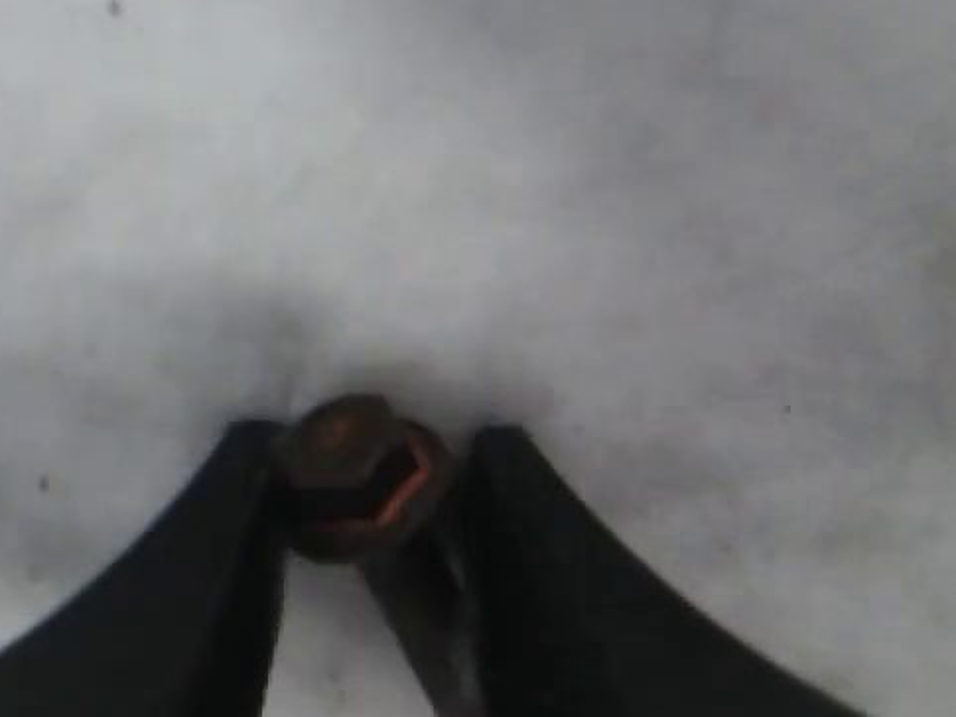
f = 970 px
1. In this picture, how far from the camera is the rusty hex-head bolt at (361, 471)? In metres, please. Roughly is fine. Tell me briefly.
The rusty hex-head bolt at (361, 471) lies at roughly 0.10 m from the camera.
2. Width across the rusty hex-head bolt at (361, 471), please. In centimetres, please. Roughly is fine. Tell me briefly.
The width across the rusty hex-head bolt at (361, 471) works out to 2 cm.
